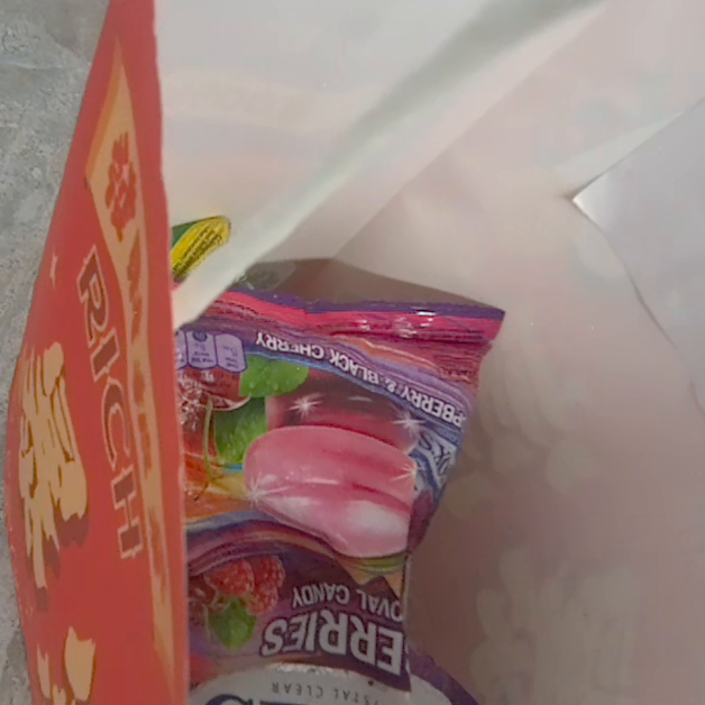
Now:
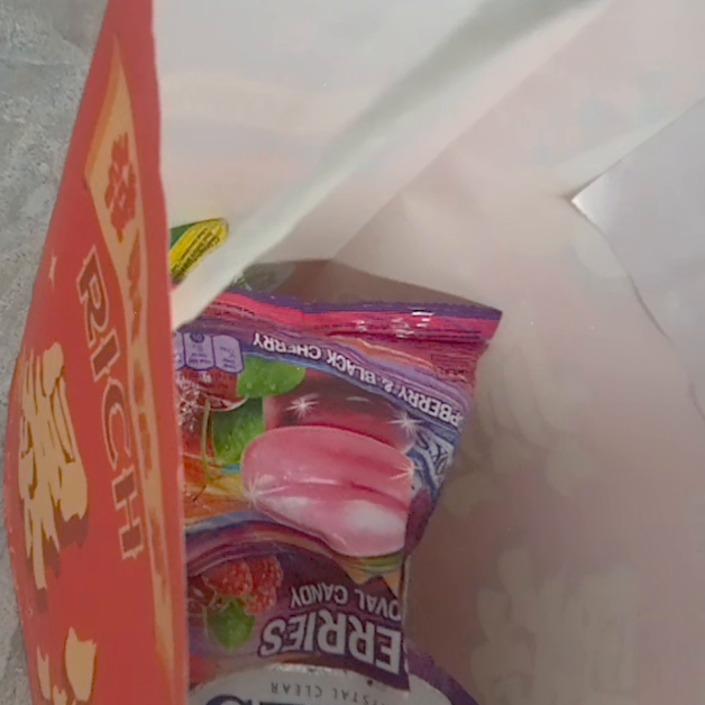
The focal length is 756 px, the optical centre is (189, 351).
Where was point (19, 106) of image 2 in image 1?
[11, 110]
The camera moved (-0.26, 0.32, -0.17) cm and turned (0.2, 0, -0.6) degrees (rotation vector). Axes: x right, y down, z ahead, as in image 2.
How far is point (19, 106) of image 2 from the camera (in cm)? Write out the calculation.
In image 1: (11, 110)
Lens distortion: small, but non-square pixels can throw off triangulation
Depth by eye ≈ 42.3 cm
